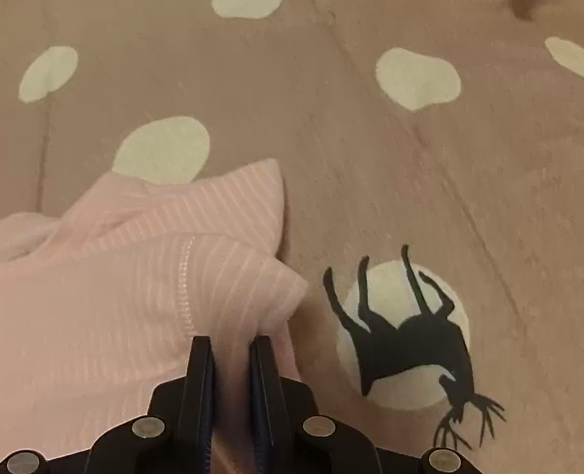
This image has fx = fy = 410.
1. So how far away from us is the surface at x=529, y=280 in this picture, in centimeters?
about 19.4 cm
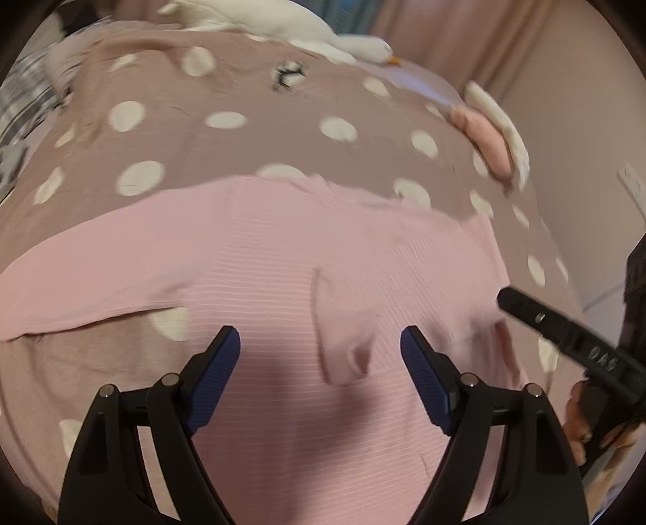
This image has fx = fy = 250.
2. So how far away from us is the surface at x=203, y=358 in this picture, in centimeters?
about 7.8 cm
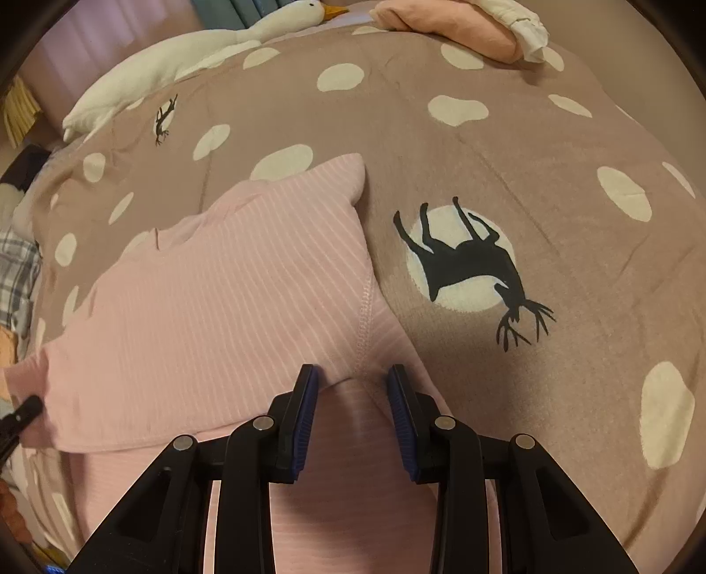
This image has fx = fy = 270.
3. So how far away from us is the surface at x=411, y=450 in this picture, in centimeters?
about 7.1 cm
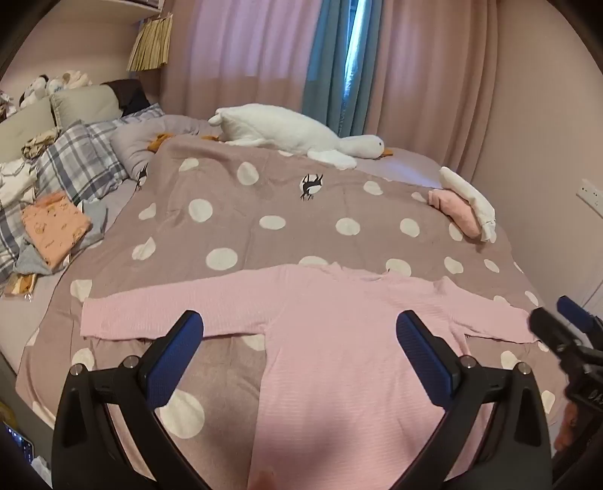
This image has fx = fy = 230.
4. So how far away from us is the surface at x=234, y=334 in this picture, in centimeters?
about 32.5 cm
